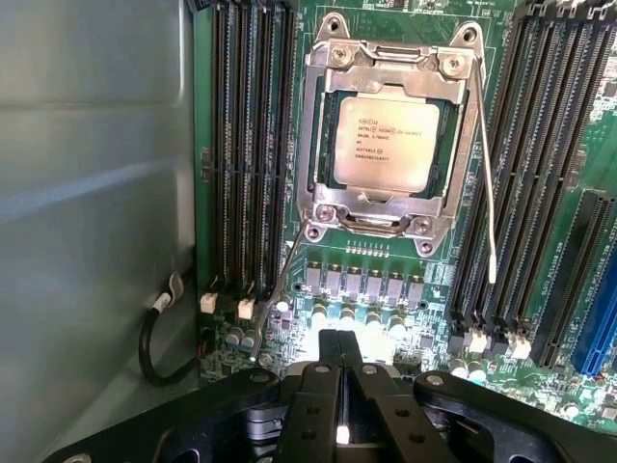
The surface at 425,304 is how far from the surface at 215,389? 133 mm.
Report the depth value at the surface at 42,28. 97 mm.
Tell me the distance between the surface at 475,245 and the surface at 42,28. 180 mm.
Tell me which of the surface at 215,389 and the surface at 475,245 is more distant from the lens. The surface at 475,245.
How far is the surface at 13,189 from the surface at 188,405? 70 mm.
